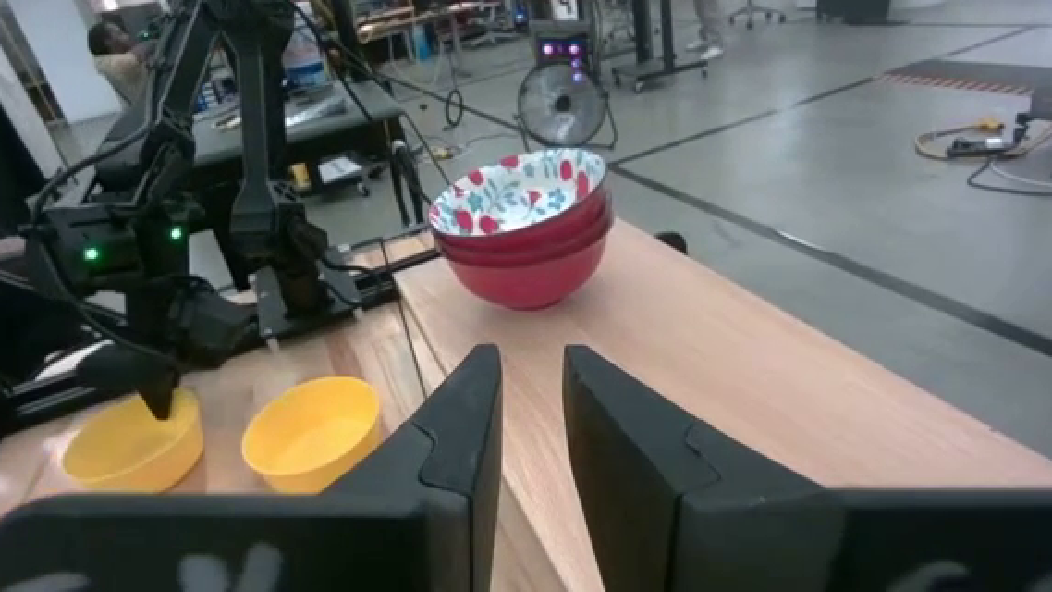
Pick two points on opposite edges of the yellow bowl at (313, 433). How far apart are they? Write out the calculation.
Actual size ≈ 11.3 cm
Edges: (261, 472), (372, 389)
Apparent size = √((372 - 261)² + (472 - 389)²) = 139 px
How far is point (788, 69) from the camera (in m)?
4.494
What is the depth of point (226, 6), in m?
0.618
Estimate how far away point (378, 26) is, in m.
5.061
